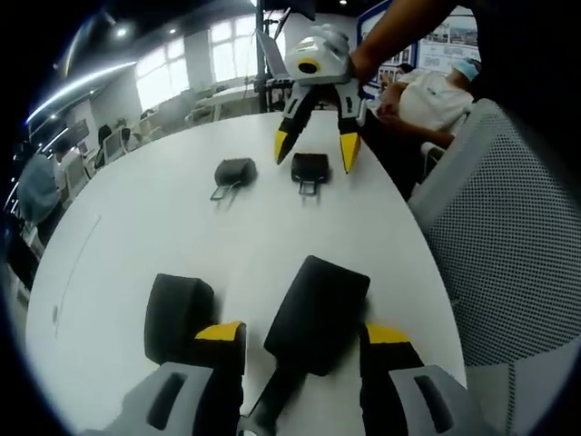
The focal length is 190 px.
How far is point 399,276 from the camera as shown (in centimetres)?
15.0

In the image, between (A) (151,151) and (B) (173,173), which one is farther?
(A) (151,151)

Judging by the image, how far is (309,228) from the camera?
192mm

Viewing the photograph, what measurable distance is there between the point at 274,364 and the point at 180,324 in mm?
71

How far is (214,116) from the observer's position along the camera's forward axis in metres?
1.701

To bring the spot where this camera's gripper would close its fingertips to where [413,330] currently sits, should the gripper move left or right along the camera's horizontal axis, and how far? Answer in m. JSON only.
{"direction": "right", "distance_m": 0.086}

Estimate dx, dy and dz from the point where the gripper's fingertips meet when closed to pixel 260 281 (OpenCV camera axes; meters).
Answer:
(-0.035, -0.018, 0.039)

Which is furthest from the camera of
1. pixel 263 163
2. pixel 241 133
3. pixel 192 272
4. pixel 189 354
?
pixel 241 133

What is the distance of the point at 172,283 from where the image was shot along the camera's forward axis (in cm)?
11.9

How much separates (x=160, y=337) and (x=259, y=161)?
27.7 cm

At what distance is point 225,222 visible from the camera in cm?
20.1

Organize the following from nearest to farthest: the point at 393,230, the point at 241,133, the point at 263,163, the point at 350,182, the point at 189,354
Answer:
1. the point at 189,354
2. the point at 393,230
3. the point at 350,182
4. the point at 263,163
5. the point at 241,133

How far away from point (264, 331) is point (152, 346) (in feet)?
0.291

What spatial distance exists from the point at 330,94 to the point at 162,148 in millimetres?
507

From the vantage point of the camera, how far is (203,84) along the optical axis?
2.793m

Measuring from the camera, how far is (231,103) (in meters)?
1.797

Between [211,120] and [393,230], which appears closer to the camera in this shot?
[393,230]

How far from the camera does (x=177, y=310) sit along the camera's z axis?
0.107 m

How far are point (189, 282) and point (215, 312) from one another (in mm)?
34

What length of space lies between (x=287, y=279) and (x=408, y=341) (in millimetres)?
104

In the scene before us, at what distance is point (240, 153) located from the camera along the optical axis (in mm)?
319

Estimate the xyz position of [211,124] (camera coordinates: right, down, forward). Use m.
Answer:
(-0.283, -0.351, 0.507)

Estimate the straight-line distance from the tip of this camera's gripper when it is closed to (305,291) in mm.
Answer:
22

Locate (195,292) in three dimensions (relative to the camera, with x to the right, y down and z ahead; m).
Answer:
(-0.074, 0.043, 0.119)

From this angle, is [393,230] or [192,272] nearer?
[192,272]

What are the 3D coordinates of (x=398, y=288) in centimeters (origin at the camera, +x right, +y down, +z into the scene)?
(8.5, 4.7, 14.3)

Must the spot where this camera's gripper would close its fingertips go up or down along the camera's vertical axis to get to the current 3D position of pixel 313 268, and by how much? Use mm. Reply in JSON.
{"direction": "up", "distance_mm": 35}
